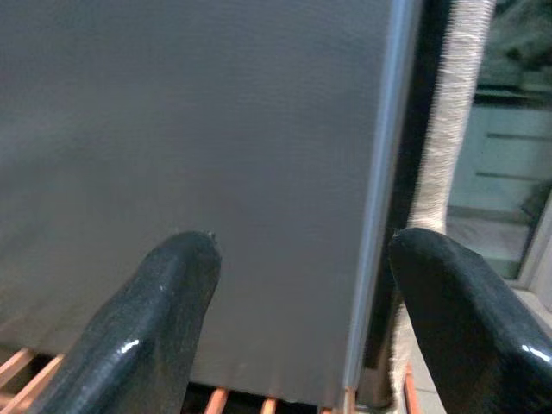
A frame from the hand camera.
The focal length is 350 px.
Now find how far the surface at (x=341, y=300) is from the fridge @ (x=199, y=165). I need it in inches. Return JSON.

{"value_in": 5.0}

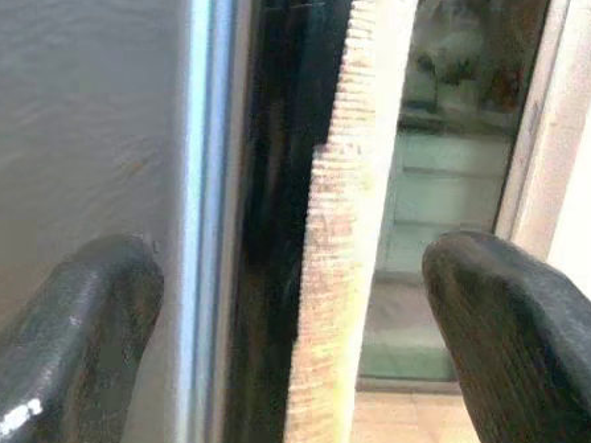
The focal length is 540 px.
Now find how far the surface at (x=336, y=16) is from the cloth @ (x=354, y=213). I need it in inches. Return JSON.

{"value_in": 1.5}

